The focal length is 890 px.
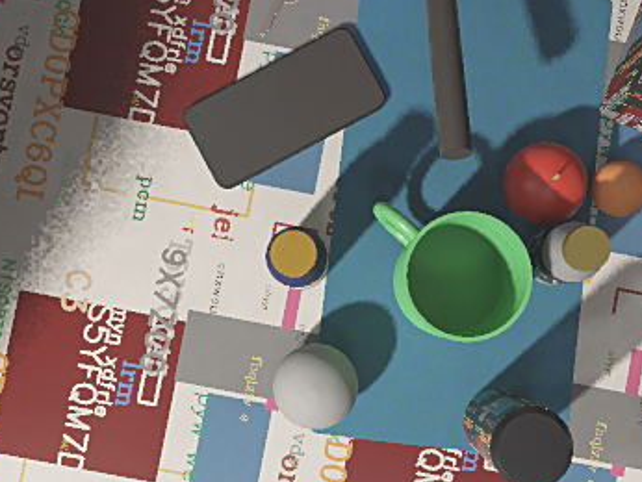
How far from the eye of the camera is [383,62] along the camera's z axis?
0.710m

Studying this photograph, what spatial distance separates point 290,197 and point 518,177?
17.7 cm

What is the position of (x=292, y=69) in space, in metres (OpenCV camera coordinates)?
(-0.022, -0.134, 0.703)

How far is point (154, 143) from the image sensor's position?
70.9 cm

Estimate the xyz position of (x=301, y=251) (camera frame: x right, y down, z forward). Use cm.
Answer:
(-1.3, 0.7, 57.8)

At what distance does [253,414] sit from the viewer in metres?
0.692

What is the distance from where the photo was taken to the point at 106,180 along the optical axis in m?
0.708

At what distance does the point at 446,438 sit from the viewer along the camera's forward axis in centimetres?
68.6

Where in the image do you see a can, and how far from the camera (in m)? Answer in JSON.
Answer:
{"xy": [518, 438], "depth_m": 0.554}

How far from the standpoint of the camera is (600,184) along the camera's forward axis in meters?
0.666

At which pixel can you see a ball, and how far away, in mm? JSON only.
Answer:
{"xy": [316, 386], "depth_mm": 629}

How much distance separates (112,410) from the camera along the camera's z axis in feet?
2.279

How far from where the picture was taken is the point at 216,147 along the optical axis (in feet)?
2.294
